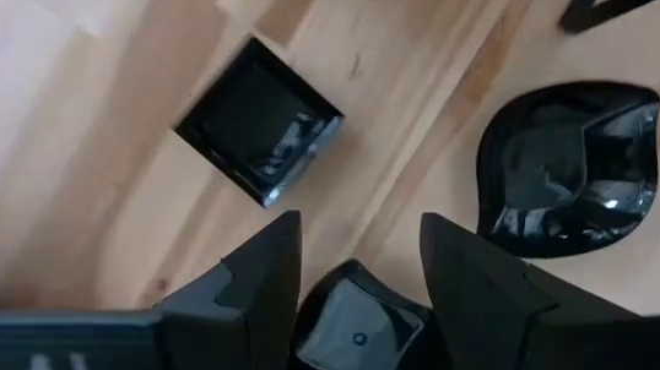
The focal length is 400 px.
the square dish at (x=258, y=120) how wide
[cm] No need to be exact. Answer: 6 cm or so.
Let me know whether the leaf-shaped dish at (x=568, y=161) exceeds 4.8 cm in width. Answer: Yes.
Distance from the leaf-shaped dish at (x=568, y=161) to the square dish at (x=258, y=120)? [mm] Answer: approx 162 mm
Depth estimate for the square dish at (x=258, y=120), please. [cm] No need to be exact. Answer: It's roughly 21 cm from the lens.
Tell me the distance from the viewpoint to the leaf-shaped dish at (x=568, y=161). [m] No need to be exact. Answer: I'd say 0.20 m.
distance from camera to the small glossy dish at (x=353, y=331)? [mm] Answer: The depth is 195 mm.
